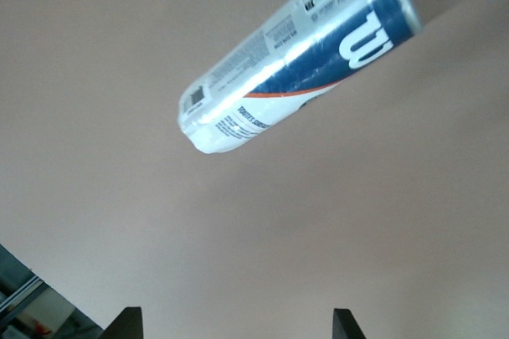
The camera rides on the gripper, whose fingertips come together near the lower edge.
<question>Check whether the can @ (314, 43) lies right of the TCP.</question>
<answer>Yep</answer>
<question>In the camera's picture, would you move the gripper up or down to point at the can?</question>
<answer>up</answer>
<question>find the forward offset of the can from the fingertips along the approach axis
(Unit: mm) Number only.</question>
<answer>67</answer>
